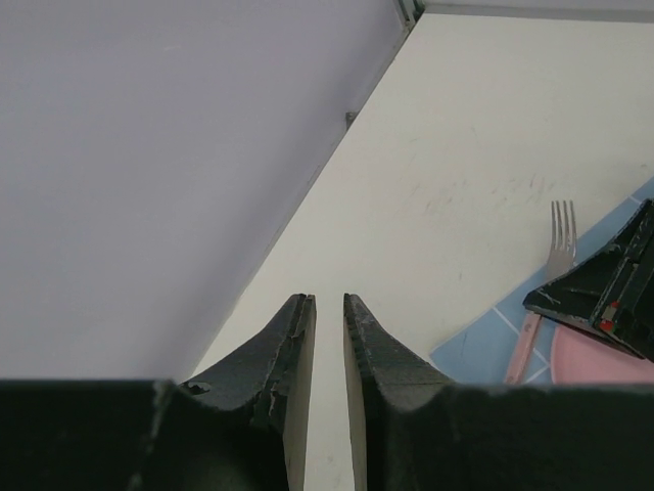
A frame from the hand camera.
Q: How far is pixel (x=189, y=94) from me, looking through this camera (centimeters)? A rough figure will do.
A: Approx. 50 centimeters
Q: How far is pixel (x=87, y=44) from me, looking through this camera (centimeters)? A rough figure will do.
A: Approx. 41 centimeters
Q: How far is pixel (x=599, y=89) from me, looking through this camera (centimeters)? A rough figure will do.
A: Approx. 49 centimeters
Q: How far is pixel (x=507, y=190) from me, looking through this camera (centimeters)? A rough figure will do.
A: Approx. 49 centimeters
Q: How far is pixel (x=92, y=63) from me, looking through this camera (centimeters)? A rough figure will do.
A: Approx. 42 centimeters
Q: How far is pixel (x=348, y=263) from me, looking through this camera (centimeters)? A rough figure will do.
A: Approx. 55 centimeters
